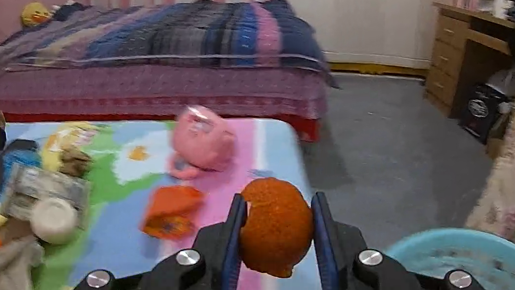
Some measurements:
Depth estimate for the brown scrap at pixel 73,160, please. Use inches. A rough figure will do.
Seen from the camera, the brown scrap at pixel 73,160 lies at a depth of 14 in.

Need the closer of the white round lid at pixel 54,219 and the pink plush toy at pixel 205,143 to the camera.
Out of the white round lid at pixel 54,219 and the pink plush toy at pixel 205,143, closest to the camera is the white round lid.

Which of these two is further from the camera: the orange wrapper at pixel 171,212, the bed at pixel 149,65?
For the orange wrapper at pixel 171,212 versus the bed at pixel 149,65, the deeper object is the bed.

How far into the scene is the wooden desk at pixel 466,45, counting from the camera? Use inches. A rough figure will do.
The wooden desk at pixel 466,45 sits 63 in from the camera.

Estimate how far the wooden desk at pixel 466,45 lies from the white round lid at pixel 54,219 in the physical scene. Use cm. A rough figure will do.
Between the white round lid at pixel 54,219 and the wooden desk at pixel 466,45, the distance is 206 cm.

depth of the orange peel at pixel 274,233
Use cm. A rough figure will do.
Relative to the camera, the orange peel at pixel 274,233 sits at a depth of 11 cm.

